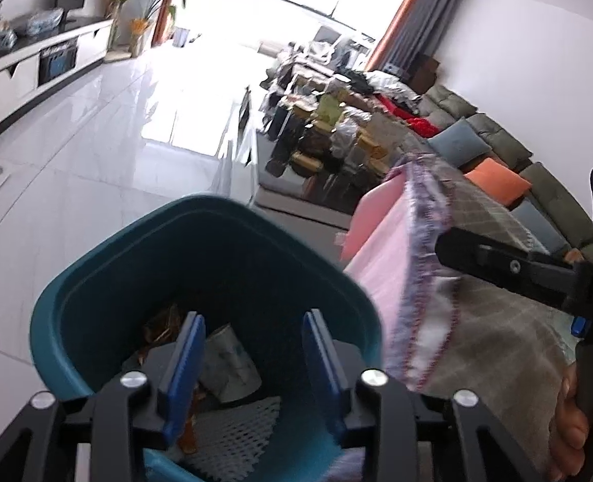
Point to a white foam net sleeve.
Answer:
(240, 437)

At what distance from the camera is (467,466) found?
1.79 inches

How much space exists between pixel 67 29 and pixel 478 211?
2.250m

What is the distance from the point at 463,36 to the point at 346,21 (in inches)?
79.44

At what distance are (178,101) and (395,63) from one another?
2593mm

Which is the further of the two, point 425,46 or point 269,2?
point 269,2

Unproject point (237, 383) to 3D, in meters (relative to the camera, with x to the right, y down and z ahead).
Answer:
(-0.058, 0.148, 0.299)

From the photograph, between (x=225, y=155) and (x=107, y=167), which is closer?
(x=107, y=167)

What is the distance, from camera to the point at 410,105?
2.609 metres

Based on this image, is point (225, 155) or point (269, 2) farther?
point (269, 2)

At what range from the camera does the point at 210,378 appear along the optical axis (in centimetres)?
29.5

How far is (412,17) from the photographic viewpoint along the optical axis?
2.780m

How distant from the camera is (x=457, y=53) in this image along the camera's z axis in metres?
2.720

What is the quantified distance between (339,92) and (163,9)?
230.8 centimetres

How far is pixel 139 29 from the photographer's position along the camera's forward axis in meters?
2.134

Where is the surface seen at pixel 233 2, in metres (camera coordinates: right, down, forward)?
(-0.779, -3.434, 3.512)

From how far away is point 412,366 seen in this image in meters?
0.138

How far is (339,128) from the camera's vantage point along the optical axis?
110.1 cm

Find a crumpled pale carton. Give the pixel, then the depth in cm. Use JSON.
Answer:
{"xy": [227, 363], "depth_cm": 29.5}
